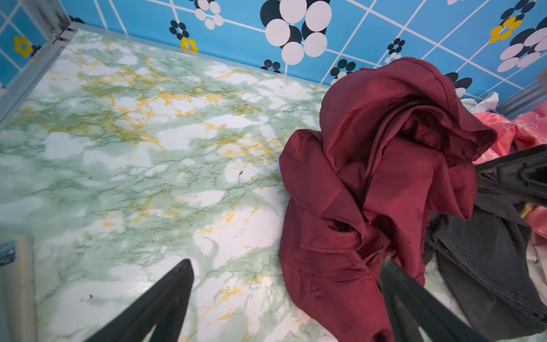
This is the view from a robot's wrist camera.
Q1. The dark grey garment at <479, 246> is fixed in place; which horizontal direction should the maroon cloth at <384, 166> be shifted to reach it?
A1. right

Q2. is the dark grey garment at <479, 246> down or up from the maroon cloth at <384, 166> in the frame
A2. down

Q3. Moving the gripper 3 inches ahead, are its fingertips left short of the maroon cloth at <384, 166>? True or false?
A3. true

